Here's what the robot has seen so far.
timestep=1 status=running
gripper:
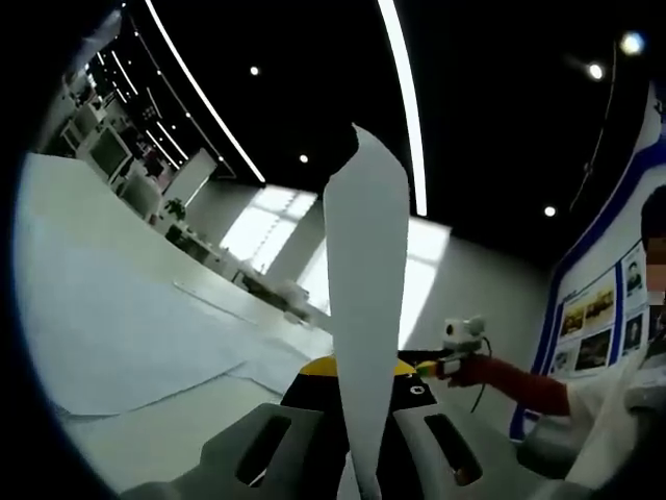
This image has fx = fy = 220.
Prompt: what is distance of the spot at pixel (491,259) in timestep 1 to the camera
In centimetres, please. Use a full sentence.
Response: The spot at pixel (491,259) in timestep 1 sits 247cm from the camera.

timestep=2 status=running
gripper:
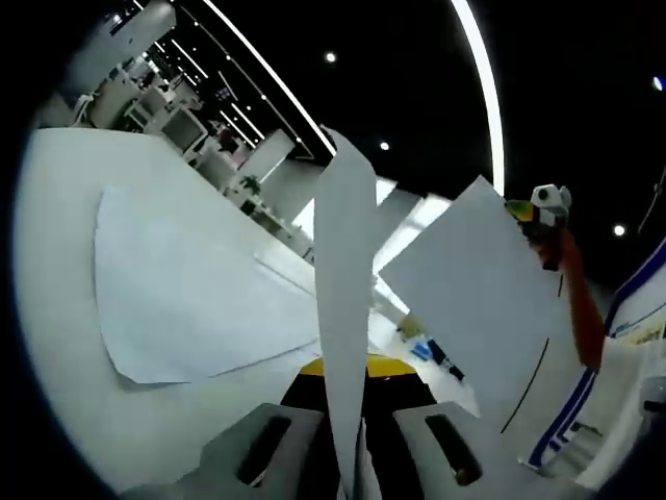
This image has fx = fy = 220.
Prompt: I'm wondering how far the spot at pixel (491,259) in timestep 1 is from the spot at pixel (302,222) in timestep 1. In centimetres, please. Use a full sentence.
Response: The distance from the spot at pixel (302,222) in timestep 1 to the spot at pixel (491,259) in timestep 1 is 301cm.

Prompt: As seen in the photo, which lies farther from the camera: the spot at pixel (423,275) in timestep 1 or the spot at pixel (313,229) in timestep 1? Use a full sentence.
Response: For the spot at pixel (423,275) in timestep 1 versus the spot at pixel (313,229) in timestep 1, the deeper object is the spot at pixel (313,229) in timestep 1.

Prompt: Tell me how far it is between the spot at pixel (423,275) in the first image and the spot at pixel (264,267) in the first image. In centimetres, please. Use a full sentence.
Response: A string stretched from the spot at pixel (423,275) in the first image to the spot at pixel (264,267) in the first image would measure 246cm.

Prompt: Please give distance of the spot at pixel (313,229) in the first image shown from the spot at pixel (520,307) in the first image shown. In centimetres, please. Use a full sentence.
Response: From the spot at pixel (313,229) in the first image shown to the spot at pixel (520,307) in the first image shown it is 323cm.

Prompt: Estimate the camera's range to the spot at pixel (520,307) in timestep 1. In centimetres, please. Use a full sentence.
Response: The spot at pixel (520,307) in timestep 1 has a depth from the camera of 202cm.

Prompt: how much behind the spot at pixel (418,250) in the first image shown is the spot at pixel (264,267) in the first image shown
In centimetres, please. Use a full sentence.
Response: Measured from the camera, the spot at pixel (264,267) in the first image shown sits behind the spot at pixel (418,250) in the first image shown by 55cm.

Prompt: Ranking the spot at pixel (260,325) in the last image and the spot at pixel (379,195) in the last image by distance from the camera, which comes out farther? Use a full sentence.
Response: Of the spot at pixel (260,325) in the last image and the spot at pixel (379,195) in the last image, the camera is farther from the spot at pixel (379,195) in the last image.

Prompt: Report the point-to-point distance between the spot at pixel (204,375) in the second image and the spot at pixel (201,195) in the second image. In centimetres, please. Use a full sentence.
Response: distance from the spot at pixel (204,375) in the second image to the spot at pixel (201,195) in the second image is roughly 55cm

